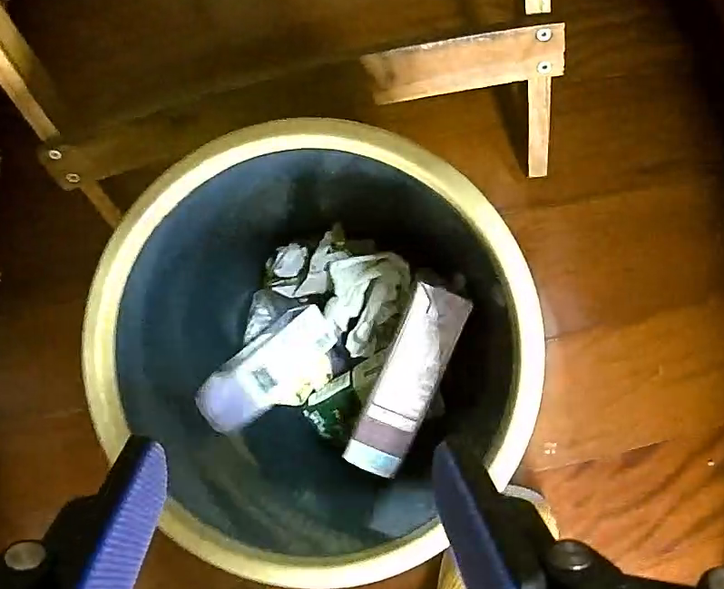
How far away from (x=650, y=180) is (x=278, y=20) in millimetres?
403

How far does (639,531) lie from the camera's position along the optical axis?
458 millimetres

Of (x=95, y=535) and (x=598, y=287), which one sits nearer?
(x=95, y=535)

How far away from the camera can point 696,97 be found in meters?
0.46

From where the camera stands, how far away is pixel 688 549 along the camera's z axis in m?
0.45

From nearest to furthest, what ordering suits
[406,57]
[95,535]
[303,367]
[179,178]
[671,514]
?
1. [95,535]
2. [179,178]
3. [406,57]
4. [303,367]
5. [671,514]

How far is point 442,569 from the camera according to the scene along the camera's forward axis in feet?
1.55

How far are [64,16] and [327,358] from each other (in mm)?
550

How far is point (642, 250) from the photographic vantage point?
46.9 centimetres

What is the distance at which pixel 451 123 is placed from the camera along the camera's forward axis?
49.8cm

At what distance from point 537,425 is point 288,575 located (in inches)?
11.60

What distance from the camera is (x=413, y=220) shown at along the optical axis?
0.34 m

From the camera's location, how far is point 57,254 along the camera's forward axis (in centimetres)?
54.5

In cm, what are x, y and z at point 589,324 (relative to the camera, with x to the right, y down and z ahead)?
(20.4, 2.6, 47.4)

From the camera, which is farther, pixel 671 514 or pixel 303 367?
pixel 671 514

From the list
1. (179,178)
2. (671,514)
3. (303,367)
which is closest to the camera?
(179,178)

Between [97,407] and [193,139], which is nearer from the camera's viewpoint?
[97,407]

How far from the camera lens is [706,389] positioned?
1.493ft

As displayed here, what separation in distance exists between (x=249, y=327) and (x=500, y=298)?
0.23 metres

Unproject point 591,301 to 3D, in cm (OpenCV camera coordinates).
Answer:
(20.7, 0.6, 47.4)

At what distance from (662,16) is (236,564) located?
1.997 feet

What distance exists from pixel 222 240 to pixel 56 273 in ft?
0.99

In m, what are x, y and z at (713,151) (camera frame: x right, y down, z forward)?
(0.349, -0.138, 0.460)
